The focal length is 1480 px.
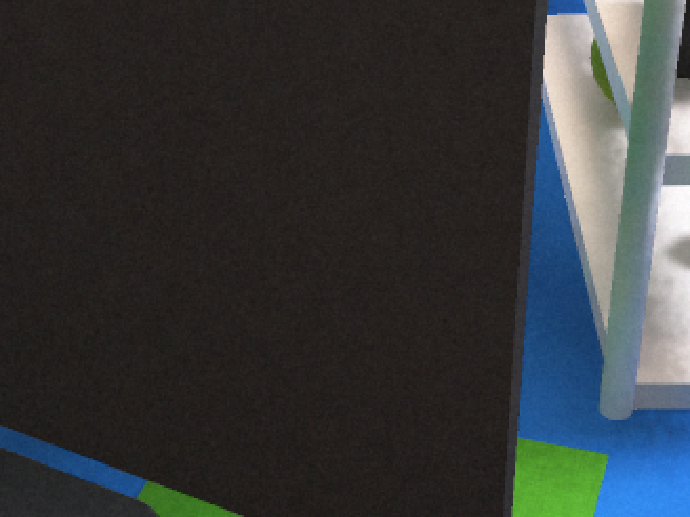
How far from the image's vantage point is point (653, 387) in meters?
0.737

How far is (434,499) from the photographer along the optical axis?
17.82 inches

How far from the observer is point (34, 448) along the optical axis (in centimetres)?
72.8

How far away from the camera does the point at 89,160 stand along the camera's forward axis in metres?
0.447

